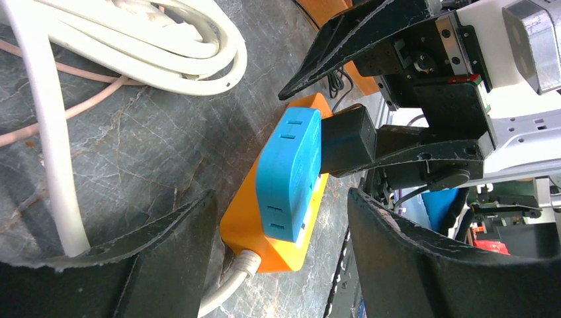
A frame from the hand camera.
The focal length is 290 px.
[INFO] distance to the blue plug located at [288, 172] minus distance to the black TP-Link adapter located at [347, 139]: -5.0 cm.
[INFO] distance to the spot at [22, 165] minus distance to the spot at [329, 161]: -8.9 cm.
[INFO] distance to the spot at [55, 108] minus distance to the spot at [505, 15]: -6.7 cm.
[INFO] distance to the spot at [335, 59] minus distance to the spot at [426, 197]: -61.2 cm.
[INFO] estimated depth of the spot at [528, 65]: 14.6 cm.
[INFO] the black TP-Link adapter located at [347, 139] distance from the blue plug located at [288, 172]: 6.5 cm.
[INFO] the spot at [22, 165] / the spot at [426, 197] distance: 87.9 cm.
